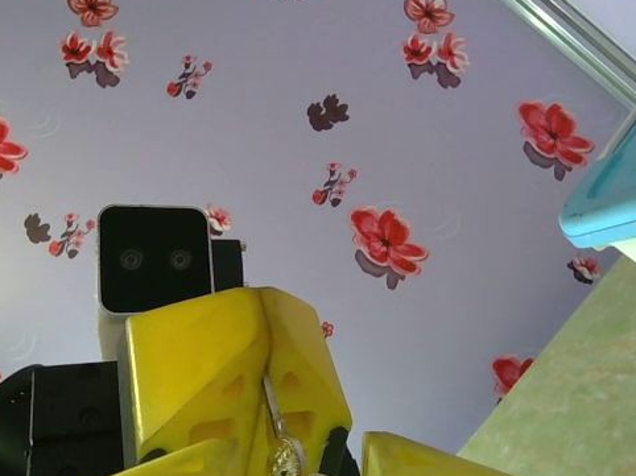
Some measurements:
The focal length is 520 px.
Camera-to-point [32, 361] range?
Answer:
25.3 inches
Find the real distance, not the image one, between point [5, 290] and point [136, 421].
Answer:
26.0 inches
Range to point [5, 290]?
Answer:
25.6 inches
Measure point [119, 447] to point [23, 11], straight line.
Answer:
28.8 inches
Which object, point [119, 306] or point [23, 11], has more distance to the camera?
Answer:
point [23, 11]
